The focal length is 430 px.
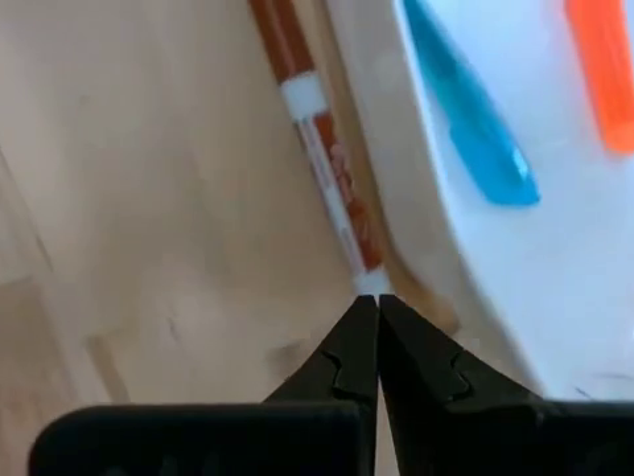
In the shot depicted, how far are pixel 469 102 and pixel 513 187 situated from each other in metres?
0.031

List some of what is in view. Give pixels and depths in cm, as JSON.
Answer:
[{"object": "orange marker", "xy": [605, 69], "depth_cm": 13.6}, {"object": "blue marker", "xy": [470, 106], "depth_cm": 12.6}, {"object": "brown-and-white marker", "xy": [318, 146], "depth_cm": 12.9}]

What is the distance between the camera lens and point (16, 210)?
11.9cm

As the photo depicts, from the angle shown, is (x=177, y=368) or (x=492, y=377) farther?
(x=177, y=368)

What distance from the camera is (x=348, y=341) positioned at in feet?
0.256

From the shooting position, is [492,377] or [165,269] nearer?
[492,377]

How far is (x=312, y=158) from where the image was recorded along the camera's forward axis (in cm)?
13.0

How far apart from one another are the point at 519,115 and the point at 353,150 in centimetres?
5.7

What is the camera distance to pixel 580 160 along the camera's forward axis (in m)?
0.143

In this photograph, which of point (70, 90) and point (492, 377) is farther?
point (70, 90)

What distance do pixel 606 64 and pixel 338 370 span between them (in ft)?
0.457

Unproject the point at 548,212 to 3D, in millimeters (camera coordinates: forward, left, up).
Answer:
(143, -80, 9)

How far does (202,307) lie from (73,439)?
96 mm

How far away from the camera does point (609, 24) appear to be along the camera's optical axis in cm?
13.4

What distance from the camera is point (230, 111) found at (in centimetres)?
12.4

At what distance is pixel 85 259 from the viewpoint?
0.124 metres

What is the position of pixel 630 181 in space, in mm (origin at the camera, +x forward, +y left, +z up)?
(146, -112, 20)

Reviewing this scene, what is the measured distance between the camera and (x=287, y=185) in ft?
0.428
